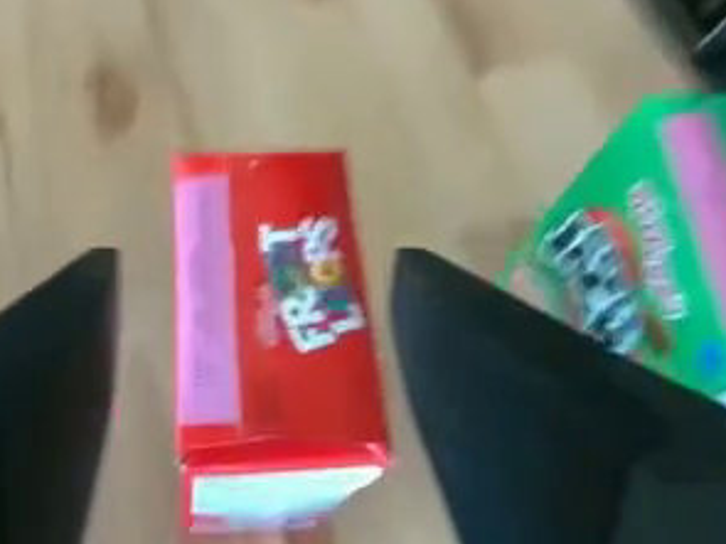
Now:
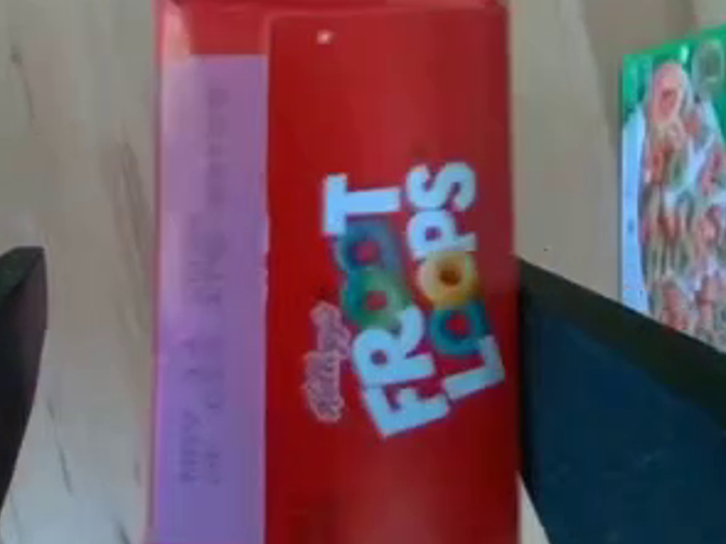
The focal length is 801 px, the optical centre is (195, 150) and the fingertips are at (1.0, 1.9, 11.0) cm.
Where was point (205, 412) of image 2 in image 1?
[205, 346]
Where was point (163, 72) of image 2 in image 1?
[179, 182]
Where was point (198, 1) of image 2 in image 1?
[193, 157]
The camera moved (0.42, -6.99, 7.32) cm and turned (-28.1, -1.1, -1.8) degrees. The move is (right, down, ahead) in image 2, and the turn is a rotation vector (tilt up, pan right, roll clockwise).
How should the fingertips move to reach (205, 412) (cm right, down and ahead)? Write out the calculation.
In image 1: (205, 346)
Lens distortion: small
With the camera's turn undone = (205, 346) rotated by (28.1, 1.1, 1.8) degrees = (221, -54)
Disparity in y = -54 − 412 = -466 px
Pixels from centre = -54 − 150 = -204 px
Depth = (focal length × move down − pixels from centre × move ahead) ÷ disparity = (801 × (-6.99) − (-204) × 7.32) ÷ (-466) = (-5598.99 − (-1493.28)) ÷ (-466) = -4105.71 ÷ (-466) = 8.8 cm
Right of the camera = (x − centre x) × depth ÷ focal length = (205 − 195) × 8.8 ÷ 801 = 0.1 cm
Down from the camera = (y − centre y) × depth ÷ focal length = (412 − 150) × 8.8 ÷ 801 = 2.9 cm
From the fingertips = (right, down, depth) − fingertips = (0.1, 2.9, 8.8) − (1.0, 1.9, 11.0) = (-0.9, 1.0, -2.2) cm
Between the fingers? yes
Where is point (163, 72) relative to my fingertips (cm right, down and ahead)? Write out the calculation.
In image 1: (179, 182)
Lens distortion: small
With the camera's turn undone = (179, 182) rotated by (28.1, 1.1, 1.8) degrees = (199, -238)
Disparity in y = -238 − 72 = -310 px
Pixels from centre = -238 − 150 = -388 px
Depth = (focal length × move down − pixels from centre × move ahead) ÷ disparity = (801 × (-6.99) − (-388) × 7.32) ÷ (-310) = (-5598.99 − (-2840.16)) ÷ (-310) = -2758.83 ÷ (-310) = 8.9 cm
Right of the camera = (x − centre x) × depth ÷ focal length = (163 − 195) × 8.9 ÷ 801 = -0.4 cm
Down from the camera = (y − centre y) × depth ÷ focal length = (72 − 150) × 8.9 ÷ 801 = -0.9 cm
From the fingertips = (right, down, depth) − fingertips = (-0.4, -0.9, 8.9) − (1.0, 1.9, 11.0) = (-1.4, -2.8, -2.1) cm
Between the fingers? no
